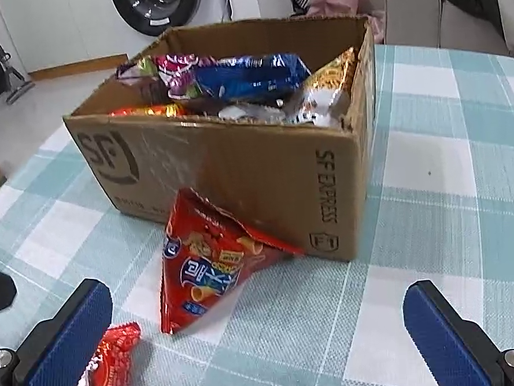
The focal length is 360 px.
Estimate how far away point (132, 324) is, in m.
0.216
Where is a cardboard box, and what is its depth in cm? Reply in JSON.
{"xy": [291, 180], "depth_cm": 19.7}
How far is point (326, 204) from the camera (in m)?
0.202
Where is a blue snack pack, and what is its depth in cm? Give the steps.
Pixel: (236, 78)
Edges: (251, 57), (254, 101)
Span in the image = √((254 - 251)² + (101 - 57)²) = 44 px
Real span ≈ 3.0 cm
Depth = focal length × real span / span in the image = 360 × 3.0 / 44 = 24.5 cm
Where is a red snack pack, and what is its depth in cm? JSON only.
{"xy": [210, 251], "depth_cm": 21.1}
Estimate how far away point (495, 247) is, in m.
0.219
